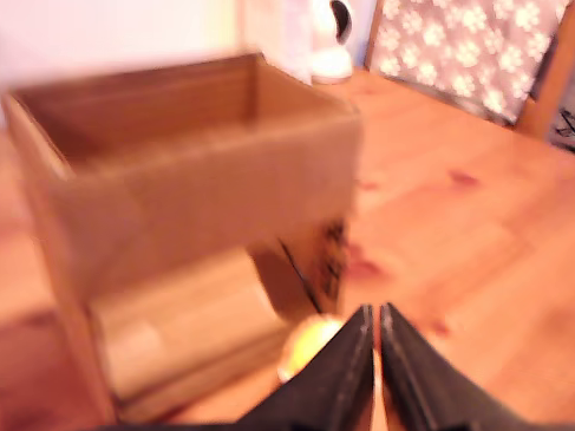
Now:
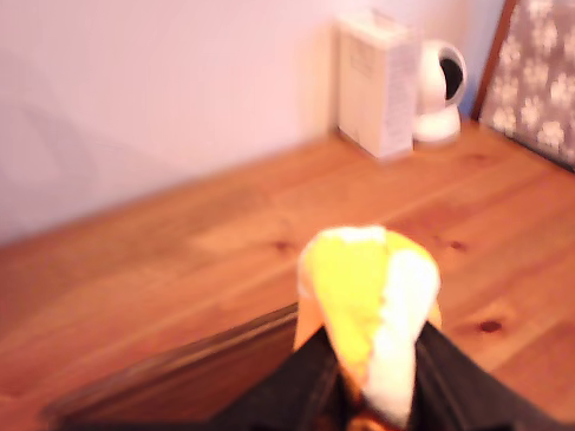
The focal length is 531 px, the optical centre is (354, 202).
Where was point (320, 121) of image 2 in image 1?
[227, 58]
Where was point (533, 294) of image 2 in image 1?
[403, 168]
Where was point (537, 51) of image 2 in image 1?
[412, 4]
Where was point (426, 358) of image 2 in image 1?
on the gripper
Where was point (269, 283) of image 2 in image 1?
hidden
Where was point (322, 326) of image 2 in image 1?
on the gripper
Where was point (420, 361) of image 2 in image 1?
on the gripper
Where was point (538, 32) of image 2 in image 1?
out of view
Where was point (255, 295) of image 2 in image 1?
hidden
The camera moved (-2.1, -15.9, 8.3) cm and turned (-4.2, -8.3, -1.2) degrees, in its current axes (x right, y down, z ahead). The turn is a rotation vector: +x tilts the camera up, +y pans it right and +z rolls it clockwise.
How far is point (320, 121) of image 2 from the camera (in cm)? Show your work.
Same point in image 1: (227, 58)
Lens distortion: small
Corrected for the turn = (227, 58) rotated by (4.2, 8.3, 1.2) degrees = (308, 17)
Parallax in y = 17 - 121 = -104 px
Pixels from centre = 17 - 202 = -185 px
Depth = (focal length * move down - pixels from centre * move ahead) / parallax = (531 * (-15.9) - (-185) * 8.3) / (-104) = (-8442.9 - (-1535.5)) / (-104) = -6907.4 / (-104) = 66.4 cm
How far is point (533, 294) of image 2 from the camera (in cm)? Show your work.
Same point in image 1: (403, 168)
Lens distortion: small
Corrected for the turn = (403, 168) rotated by (4.2, 8.3, 1.2) degrees = (484, 129)
Parallax in y = 129 - 294 = -165 px
Pixels from centre = 129 - 202 = -73 px
Depth = (focal length * move down - pixels from centre * move ahead) / parallax = (531 * (-15.9) - (-73) * 8.3) / (-165) = (-8442.9 - (-605.9)) / (-165) = -7837 / (-165) = 47.5 cm
